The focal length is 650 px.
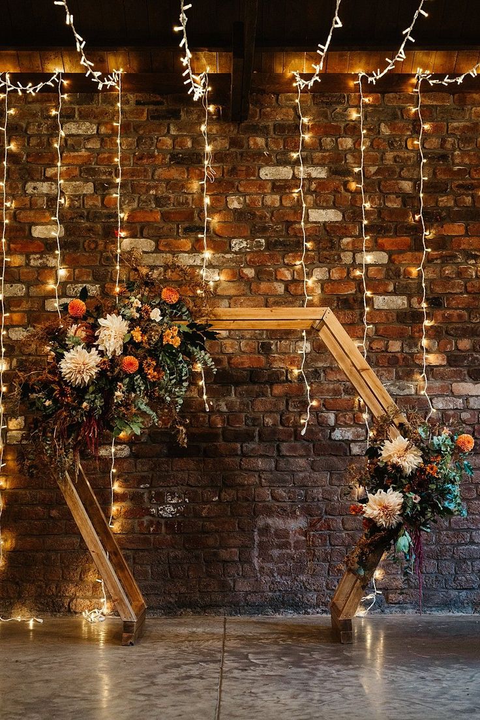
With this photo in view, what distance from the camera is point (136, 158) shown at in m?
3.89

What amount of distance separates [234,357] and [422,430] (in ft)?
4.01

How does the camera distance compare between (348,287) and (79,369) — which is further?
(348,287)

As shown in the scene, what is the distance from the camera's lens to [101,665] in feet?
8.80

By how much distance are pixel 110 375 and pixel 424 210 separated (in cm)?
219

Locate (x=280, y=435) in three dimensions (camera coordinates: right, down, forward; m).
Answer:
(0.23, 0.44, 3.76)

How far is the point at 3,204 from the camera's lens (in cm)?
387

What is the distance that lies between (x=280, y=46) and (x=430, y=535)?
294 cm

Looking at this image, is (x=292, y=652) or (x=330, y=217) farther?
(x=330, y=217)

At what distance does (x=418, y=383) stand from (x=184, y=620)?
1.88 meters

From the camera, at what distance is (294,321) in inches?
127

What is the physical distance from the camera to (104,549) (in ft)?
10.5

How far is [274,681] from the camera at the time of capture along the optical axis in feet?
8.22

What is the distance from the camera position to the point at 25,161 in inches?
153

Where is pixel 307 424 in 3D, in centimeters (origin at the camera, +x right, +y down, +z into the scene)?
(39, 38, 377)

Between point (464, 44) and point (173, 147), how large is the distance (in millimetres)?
1795

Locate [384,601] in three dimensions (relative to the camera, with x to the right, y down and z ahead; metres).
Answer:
(0.82, 1.37, 3.66)

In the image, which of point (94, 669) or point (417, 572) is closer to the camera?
point (94, 669)

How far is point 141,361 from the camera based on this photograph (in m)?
2.93

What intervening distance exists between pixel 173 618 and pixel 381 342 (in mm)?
1959

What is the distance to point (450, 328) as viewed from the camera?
3.84 m
